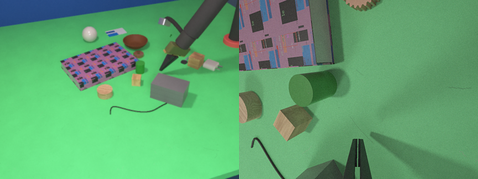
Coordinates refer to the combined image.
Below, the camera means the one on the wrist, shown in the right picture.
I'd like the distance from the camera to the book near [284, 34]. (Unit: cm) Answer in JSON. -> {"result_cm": 14.8}
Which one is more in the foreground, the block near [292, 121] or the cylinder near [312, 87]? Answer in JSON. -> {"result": "cylinder"}
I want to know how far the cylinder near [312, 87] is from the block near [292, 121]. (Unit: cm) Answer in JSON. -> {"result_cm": 6.8}
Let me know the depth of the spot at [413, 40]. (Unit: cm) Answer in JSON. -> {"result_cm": 12.3}
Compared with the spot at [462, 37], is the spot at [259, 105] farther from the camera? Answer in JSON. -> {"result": true}
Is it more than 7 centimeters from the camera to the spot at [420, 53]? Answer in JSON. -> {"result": true}
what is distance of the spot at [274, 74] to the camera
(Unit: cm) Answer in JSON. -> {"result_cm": 21.3}
